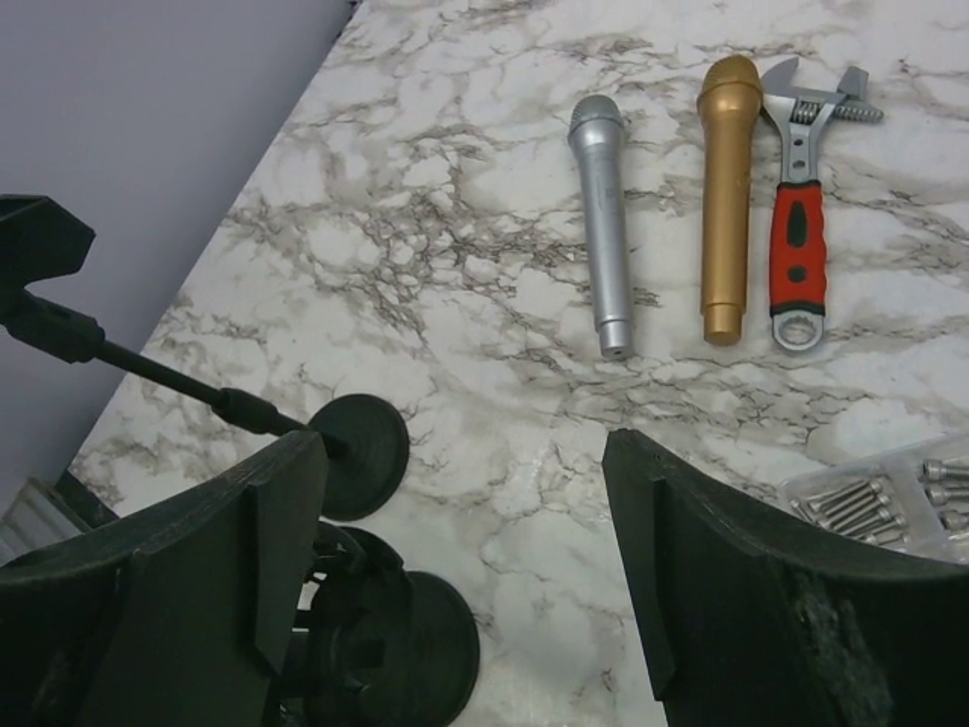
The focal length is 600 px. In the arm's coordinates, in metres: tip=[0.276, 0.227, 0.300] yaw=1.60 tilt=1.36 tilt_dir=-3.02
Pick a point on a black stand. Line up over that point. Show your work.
Black stand: at (46, 243)
Spot straight below the gripper: (653, 579)
Error right in the image: about -0.198 m
Error up in the image: about 0.117 m
Image right, in the arm's axes = (cos(yaw), sin(yaw)) = (cos(1.60), sin(1.60)) = (-0.029, 1.000)
Image up, in the arm's axes = (-sin(yaw), cos(yaw)) = (-1.000, -0.029)
Move = error right * image right + error up * image up = -0.198 * (-0.029, 1.000) + 0.117 * (-1.000, -0.029) = (-0.111, -0.201) m
New position = tip + move = (0.276, 0.227) + (-0.111, -0.201) = (0.165, 0.026) m
Length of the move = sqrt((-0.111)^2 + (-0.201)^2) = 0.230 m
Lined up before moving (within 0.02 m)? 0.230 >= 0.02, so no
